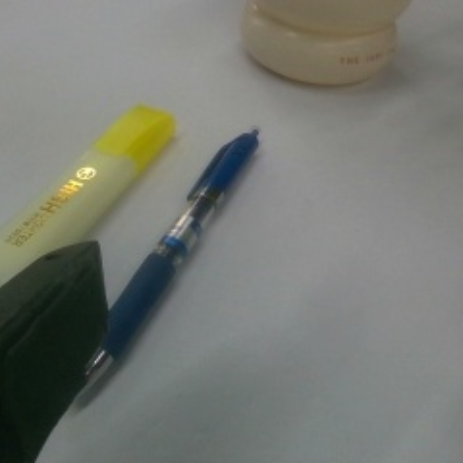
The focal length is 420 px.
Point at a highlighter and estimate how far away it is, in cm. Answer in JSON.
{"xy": [53, 222], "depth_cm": 15.3}
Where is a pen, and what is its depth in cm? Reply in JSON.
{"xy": [149, 282], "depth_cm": 14.7}
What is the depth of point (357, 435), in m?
0.127
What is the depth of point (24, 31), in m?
0.277
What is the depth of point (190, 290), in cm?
15.6
